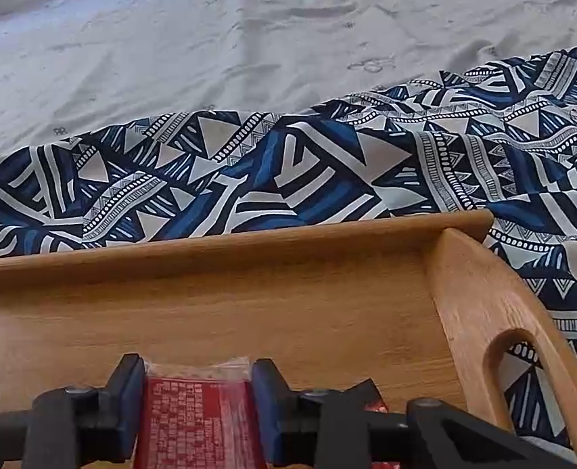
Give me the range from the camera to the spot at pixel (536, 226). Roughly 26.5 cm.
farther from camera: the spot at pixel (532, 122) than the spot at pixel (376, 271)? Yes.
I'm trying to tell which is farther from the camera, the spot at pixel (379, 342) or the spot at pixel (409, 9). The spot at pixel (409, 9).
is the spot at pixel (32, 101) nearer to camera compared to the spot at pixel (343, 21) Yes.
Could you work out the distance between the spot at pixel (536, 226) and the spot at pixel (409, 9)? Roughly 49.4 cm.
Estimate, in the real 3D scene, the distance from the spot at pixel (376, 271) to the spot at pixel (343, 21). Roughly 47.5 cm.
